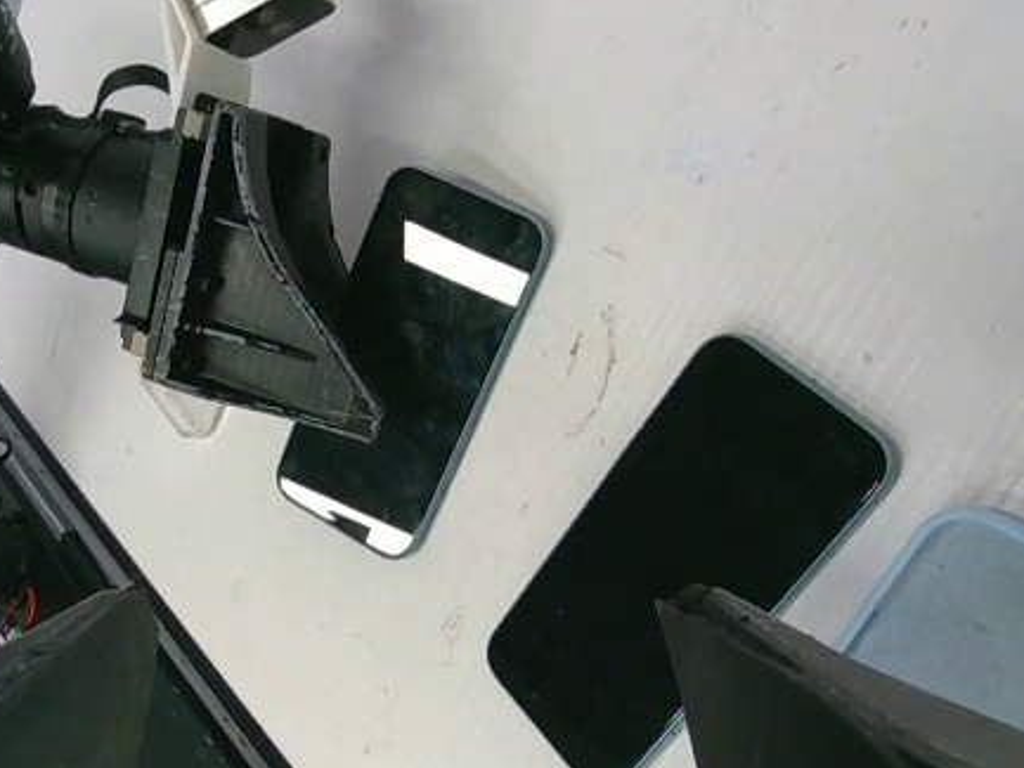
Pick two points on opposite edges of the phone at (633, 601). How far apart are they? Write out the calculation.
True size ≈ 14.4 cm
Opposite edges: (532, 718), (818, 390)
Size in the image = √((818 - 532)² + (718 - 390)²) = 435 px
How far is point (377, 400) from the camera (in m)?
0.352
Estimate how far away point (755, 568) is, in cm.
27.2
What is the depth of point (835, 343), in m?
0.265
